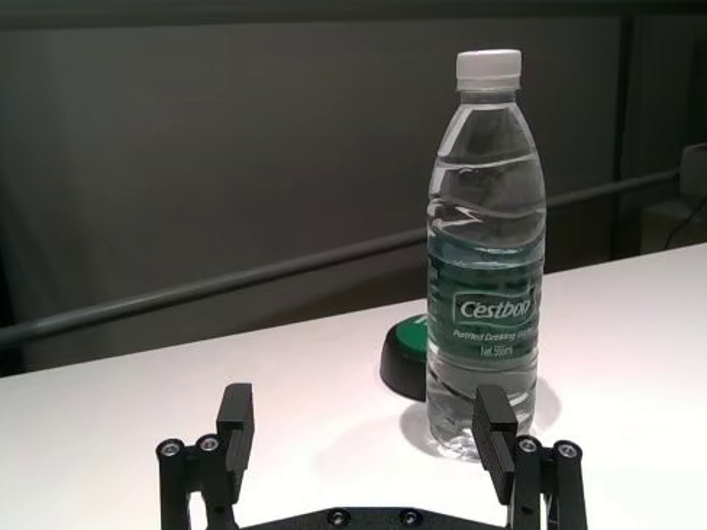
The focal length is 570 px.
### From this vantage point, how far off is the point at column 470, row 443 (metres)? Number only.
0.334

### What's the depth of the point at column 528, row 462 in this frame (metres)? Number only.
0.144

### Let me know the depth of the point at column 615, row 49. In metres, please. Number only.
1.238

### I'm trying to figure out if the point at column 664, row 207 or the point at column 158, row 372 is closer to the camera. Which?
point at column 158, row 372

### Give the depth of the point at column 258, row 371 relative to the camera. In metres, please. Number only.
0.440

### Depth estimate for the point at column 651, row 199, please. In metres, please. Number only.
1.342

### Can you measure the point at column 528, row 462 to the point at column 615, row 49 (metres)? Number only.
1.322

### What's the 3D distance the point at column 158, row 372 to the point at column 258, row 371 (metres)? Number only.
0.079

